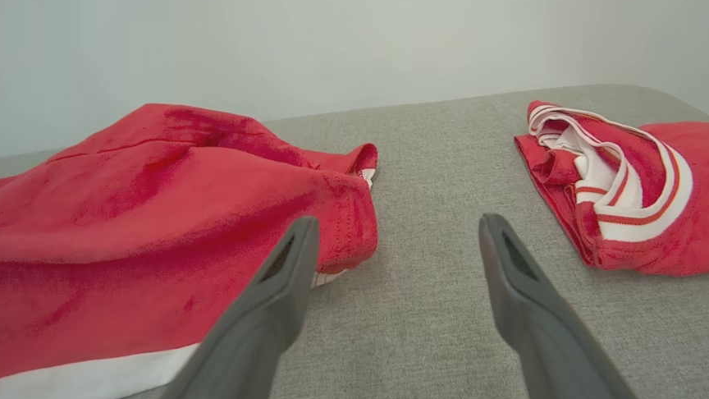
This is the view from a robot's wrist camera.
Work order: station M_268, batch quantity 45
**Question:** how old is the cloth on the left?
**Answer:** Can't tell its age from a photo.

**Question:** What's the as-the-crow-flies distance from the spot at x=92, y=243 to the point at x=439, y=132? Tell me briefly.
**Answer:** 26.8 cm

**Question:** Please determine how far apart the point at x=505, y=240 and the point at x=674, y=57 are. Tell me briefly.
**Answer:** ~71.6 cm

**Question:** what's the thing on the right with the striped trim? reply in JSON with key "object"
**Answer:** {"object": "crumpled red fabric item, possibly a garment"}

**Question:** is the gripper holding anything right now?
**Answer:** No, the jaws are open with nothing between them.

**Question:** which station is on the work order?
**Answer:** The station is M_268.

